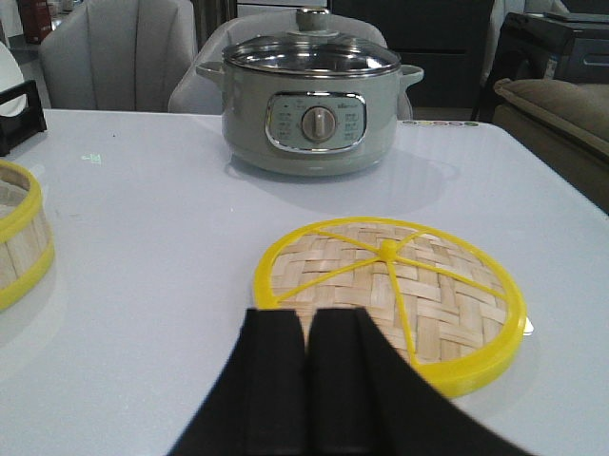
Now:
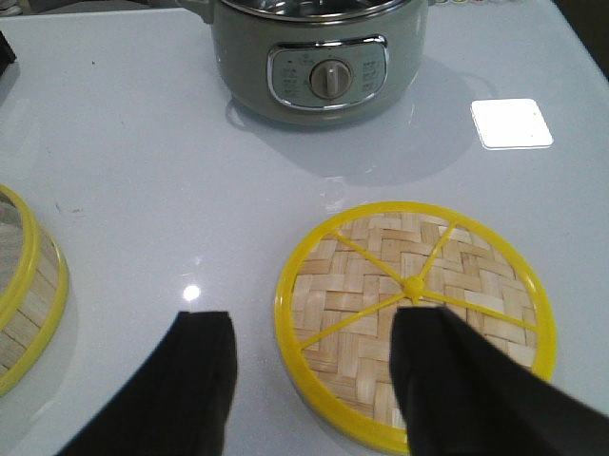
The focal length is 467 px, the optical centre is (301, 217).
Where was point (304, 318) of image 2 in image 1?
[283, 280]
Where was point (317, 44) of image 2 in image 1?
[308, 93]
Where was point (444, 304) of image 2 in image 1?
[416, 268]
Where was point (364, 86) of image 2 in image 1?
[346, 135]
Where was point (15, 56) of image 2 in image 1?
[46, 128]
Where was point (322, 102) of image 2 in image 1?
[310, 144]
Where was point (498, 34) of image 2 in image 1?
[459, 142]
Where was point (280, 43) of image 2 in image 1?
[278, 92]
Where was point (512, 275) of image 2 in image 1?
[480, 263]
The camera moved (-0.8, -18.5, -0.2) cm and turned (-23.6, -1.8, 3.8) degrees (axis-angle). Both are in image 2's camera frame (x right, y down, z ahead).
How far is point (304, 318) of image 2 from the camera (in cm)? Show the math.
Same point in image 1: (283, 280)
Lens distortion: small
With the camera's turn undone = (283, 280) rotated by (23.6, 1.8, -3.8) degrees = (295, 85)
Parallax in y = 85 - 318 = -233 px
Pixels from centre = 85 - 217 = -132 px
Depth = (focal length · move down - pixels from centre · move ahead) / parallax = (467 · (-18.5) - (-132) · (-0.2)) / (-233) = (-8639.5 - 26.4) / (-233) = -8665.9 / (-233) = 37.2 cm
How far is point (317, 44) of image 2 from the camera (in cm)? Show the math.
Same point in image 1: (308, 93)
Lens distortion: small
With the camera's turn undone = (308, 93) rotated by (23.6, 1.8, -3.8) degrees = (309, -155)
Parallax in y = -155 - 44 = -199 px
Pixels from centre = -155 - 217 = -372 px
Depth = (focal length · move down - pixels from centre · move ahead) / parallax = (467 · (-18.5) - (-372) · (-0.2)) / (-199) = (-8639.5 - 74.4) / (-199) = -8713.9 / (-199) = 43.8 cm
